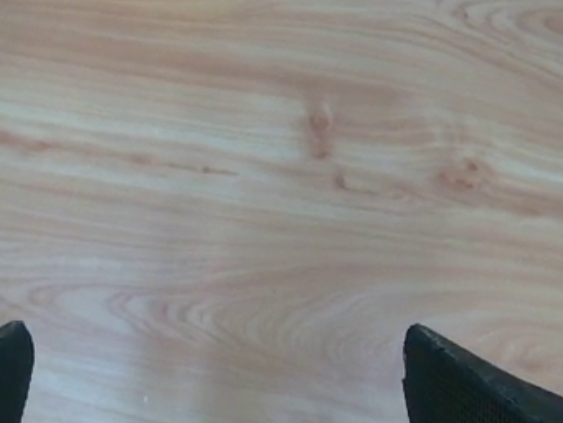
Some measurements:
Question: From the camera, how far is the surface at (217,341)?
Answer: 13.7 in

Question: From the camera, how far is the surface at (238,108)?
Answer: 14.7 in

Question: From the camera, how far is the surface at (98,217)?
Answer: 13.8 in

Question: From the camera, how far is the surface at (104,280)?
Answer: 13.6 in

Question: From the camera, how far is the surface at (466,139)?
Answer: 15.3 in

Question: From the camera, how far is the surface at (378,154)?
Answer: 15.0 in

